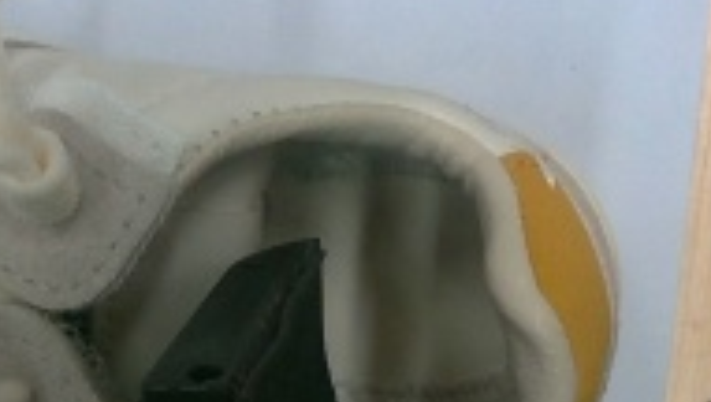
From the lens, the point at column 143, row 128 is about 10.2 centimetres away.
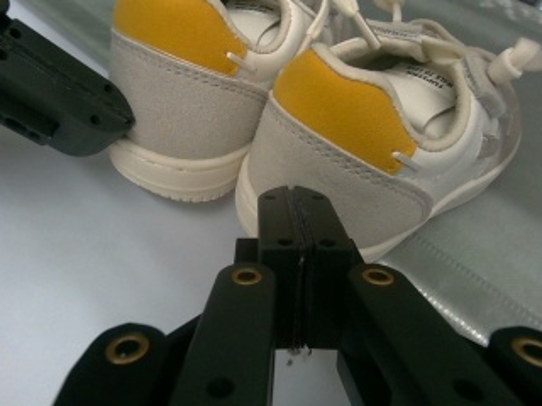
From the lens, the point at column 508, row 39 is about 26.6 centimetres away.
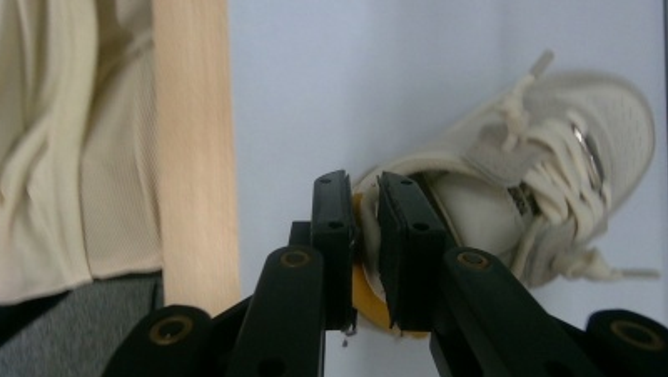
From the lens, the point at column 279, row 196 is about 17.7 centimetres away.
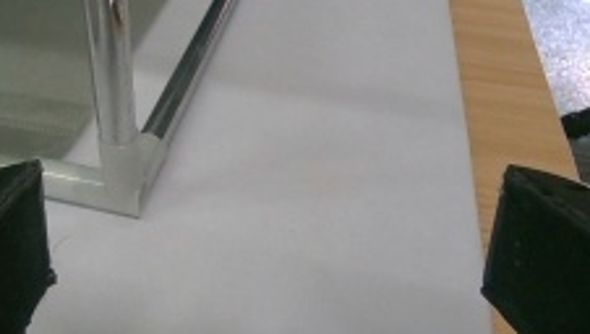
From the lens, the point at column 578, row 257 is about 8.3 centimetres away.
